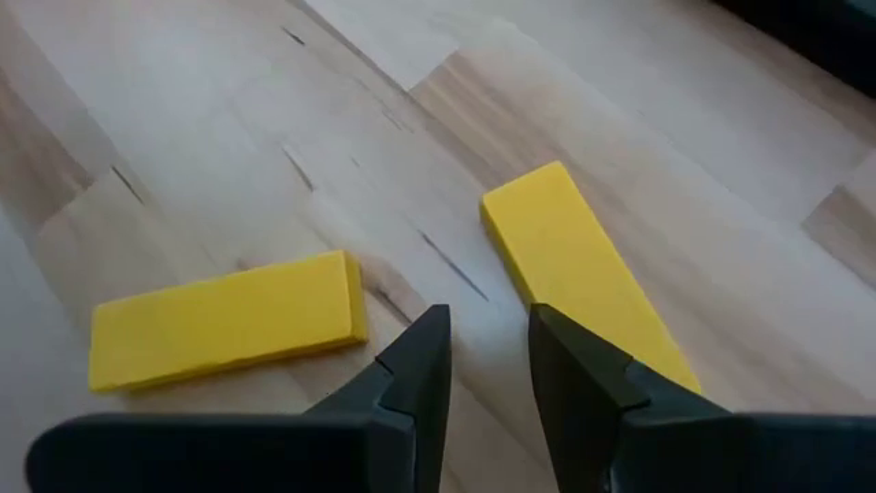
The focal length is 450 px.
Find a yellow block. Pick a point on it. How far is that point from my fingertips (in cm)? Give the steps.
Where the fingertips would meet: at (486, 323), depth ≈ 10.9 cm
Yellow block: at (281, 310), depth ≈ 12.3 cm
Forward = object depth - fingertip depth = 12.3 - 10.9 = 1.4 cm
Right of the fingertips ≈ -5.6 cm
Down from the fingertips ≈ -0.1 cm
Straight-line distance = √(forward² + right² + down²) = √(1.4² + (-5.6)² + (-0.1)²) = 5.8 cm
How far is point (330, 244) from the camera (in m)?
0.142
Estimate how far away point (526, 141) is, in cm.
14.4
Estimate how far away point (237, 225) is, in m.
0.147
